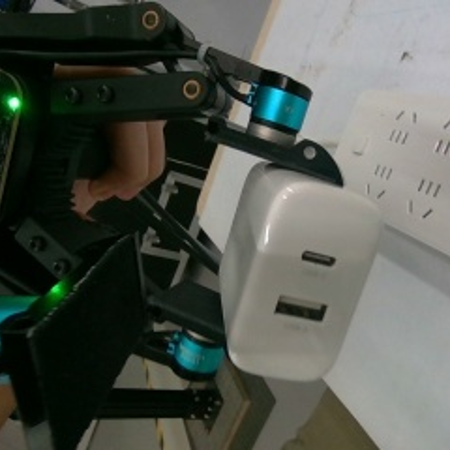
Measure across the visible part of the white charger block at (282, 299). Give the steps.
Actual span: about 4.2 cm
Edge pixels: (258, 374), (322, 182)
Span in the image = sqrt((322 - 258)^2 + (374 - 182)^2) = 202 px
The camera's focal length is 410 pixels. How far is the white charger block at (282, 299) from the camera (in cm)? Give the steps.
Depth = focal length * actual span / span in the image = 410 * 4.2 / 202 = 8.5 cm
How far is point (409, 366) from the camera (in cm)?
25.4
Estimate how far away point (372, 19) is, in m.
0.380
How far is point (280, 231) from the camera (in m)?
0.078
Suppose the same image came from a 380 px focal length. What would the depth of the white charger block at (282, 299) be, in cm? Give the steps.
Depth = focal length * actual span / span in the image = 380 * 4.2 / 202 = 7.9 cm
